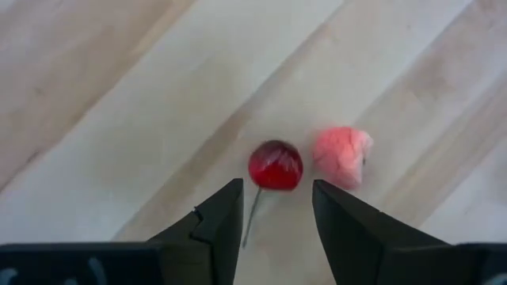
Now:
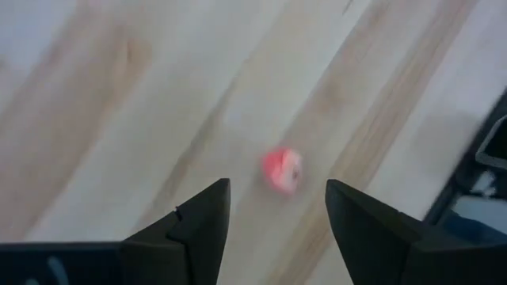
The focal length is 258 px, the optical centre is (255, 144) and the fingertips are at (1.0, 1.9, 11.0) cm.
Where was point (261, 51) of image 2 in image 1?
out of view
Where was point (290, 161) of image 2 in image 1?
[363, 144]
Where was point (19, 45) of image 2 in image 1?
out of view
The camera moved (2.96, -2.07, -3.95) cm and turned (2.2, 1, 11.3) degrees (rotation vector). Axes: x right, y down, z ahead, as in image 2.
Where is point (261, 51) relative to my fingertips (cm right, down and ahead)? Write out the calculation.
Same point in image 1: out of view, so can't triangulate
Depth by eye ≈ 17.5 cm
Right of the camera = (x − centre x) × depth / focal length = (261 − 255) × 17.5 / 258 = 0.4 cm
Down from the camera = (y − centre y) × depth / focal length = (51 − 144) × 17.5 / 258 = -6.3 cm
From the fingertips = (right, down, depth) − fingertips = (0.4, -6.3, 17.5) − (1.0, 1.9, 11.0) = (-0.6, -8.2, 6.5) cm
Between the fingers? no
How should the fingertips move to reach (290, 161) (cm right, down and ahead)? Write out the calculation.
Same point in image 1: (363, 144)
Lens distortion: small
With the camera's turn undone = (363, 144) rotated by (-2.2, -1, -11.3) degrees = (357, 133)
Parallax in x = 357 − 290 = 67 px
Pixels from centre = 357 − 255 = 102 px
Depth = (focal length × move right − pixels from centre × move ahead) / parallax = (258 × 2.96 − 102 × (-3.95)) / 67 = (763.68 − (-402.9)) / 67 = 1166.58 / 67 = 17.4 cm
Right of the camera = (x − centre x) × depth / focal length = (290 − 255) × 17.4 / 258 = 2.4 cm
Down from the camera = (y − centre y) × depth / focal length = (161 − 144) × 17.4 / 258 = 1.1 cm
From the fingertips = (right, down, depth) − fingertips = (2.4, 1.1, 17.4) − (1.0, 1.9, 11.0) = (1.4, -0.8, 6.4) cm
Between the fingers? no
